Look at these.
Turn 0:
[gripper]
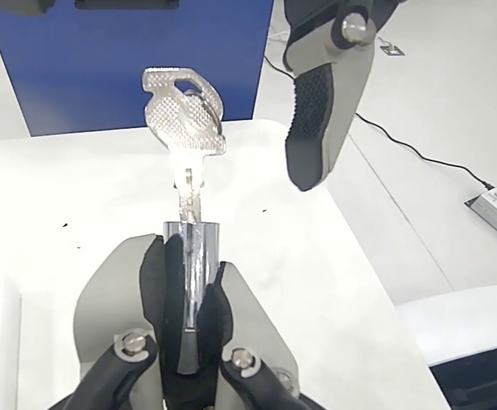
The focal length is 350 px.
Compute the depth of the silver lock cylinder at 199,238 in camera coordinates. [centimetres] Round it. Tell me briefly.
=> Approximately 11 cm.
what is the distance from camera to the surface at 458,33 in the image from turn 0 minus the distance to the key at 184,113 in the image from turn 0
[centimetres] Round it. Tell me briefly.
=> I'd say 271 cm.
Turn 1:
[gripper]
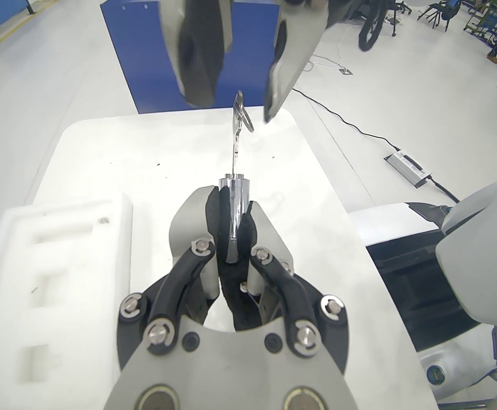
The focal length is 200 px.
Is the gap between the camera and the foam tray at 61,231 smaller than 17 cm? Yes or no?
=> no
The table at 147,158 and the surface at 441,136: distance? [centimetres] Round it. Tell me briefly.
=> 230 cm
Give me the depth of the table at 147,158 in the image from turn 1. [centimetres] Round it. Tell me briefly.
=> Estimated at 41 cm.
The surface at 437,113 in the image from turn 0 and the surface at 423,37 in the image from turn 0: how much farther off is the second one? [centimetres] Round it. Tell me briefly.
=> 69 cm behind.
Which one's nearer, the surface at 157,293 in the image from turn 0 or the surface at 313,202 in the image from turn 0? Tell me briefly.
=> That's the surface at 157,293 in the image from turn 0.
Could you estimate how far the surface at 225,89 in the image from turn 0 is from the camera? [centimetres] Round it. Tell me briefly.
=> 61 cm, roughly.
